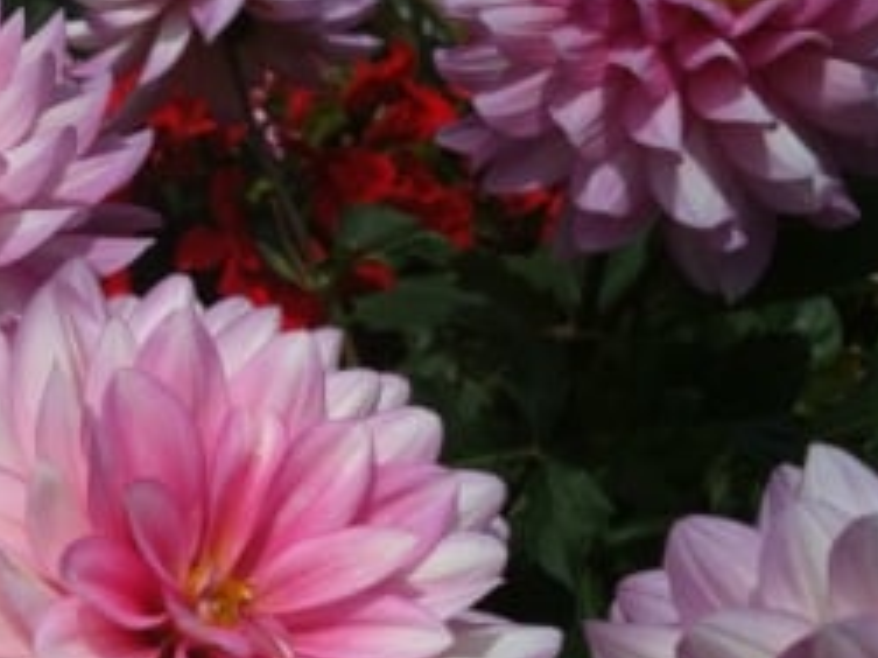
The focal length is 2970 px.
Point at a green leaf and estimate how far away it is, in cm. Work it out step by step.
Pixel: (564, 526)
Opposite edges: (550, 460), (582, 610)
Span in the image = sqrt((582 - 550)^2 + (610 - 460)^2) = 153 px
True span: about 3.3 cm
Depth = focal length * true span / span in the image = 2970 * 3.3 / 153 = 64.1 cm
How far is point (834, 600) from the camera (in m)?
0.443
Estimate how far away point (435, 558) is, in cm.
46.4
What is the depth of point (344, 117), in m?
0.905
